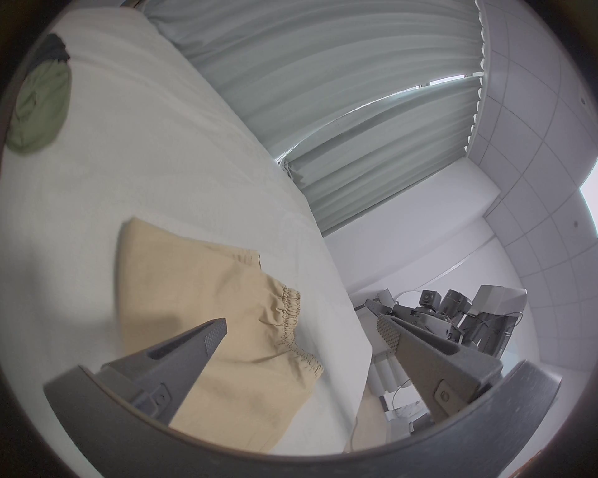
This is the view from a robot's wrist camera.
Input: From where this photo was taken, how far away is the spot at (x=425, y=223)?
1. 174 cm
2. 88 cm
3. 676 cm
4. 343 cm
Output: 1
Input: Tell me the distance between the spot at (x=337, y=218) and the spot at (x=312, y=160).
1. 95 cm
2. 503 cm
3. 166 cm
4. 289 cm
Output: 1
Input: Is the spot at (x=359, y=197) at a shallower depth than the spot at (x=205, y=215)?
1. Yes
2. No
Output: 2
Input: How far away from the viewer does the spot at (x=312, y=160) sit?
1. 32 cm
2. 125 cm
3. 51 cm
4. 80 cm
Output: 2
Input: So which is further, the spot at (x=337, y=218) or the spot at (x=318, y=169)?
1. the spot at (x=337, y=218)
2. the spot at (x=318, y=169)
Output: 1
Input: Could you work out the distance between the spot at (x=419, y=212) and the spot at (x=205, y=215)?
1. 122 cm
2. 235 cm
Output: 2
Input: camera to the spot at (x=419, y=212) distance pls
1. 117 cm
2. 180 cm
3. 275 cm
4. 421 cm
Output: 2
